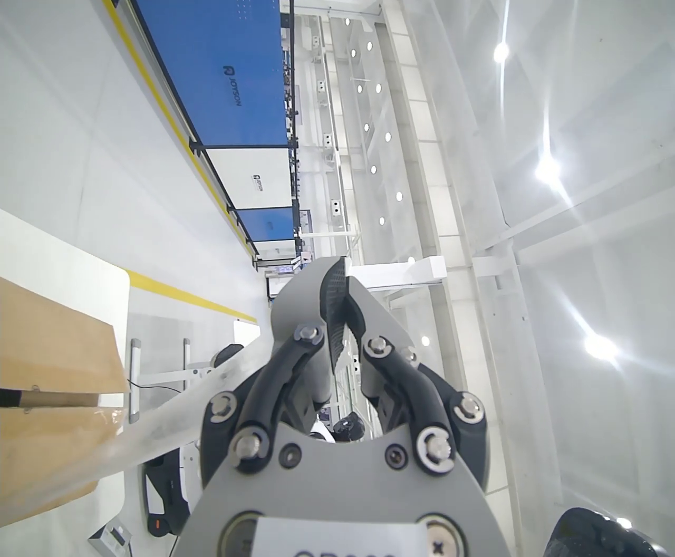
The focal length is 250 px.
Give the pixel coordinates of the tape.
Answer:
(157,421)

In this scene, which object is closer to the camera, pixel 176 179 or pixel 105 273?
pixel 105 273

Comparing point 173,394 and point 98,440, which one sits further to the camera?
point 173,394

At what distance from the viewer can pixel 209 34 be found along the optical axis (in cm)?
170.7

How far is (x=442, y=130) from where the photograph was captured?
9.105 metres

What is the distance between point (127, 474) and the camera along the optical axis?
51.99 inches

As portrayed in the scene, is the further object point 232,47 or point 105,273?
point 232,47

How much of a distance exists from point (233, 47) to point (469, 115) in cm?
883.1

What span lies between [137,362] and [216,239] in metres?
2.238

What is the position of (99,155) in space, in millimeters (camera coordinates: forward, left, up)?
(1318, 1383, 687)

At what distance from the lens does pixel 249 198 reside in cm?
381.6

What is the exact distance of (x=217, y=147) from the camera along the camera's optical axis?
278.4 cm

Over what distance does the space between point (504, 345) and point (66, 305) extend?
934.2cm

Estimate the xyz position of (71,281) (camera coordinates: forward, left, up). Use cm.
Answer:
(49.7, 57.8, -0.8)

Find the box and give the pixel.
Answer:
[48,343]

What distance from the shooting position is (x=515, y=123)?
6.942 m

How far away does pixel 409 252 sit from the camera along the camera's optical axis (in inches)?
385.14

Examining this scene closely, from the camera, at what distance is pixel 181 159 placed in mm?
2441

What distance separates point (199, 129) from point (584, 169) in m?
7.650
